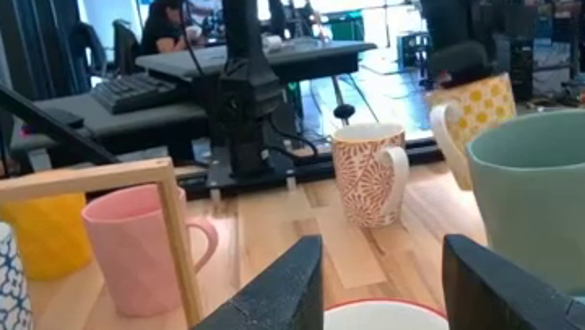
Prompt: What's the distance to the surface at (452,90) from the camera position? [m] Number only.
Response: 0.516

Prompt: For this image, determine the depth of the surface at (584,44). [m] Number only.
Response: 4.378

Prompt: Which is farther away in this picture, the surface at (67,189) or the surface at (281,217)?
Response: surface at (281,217)

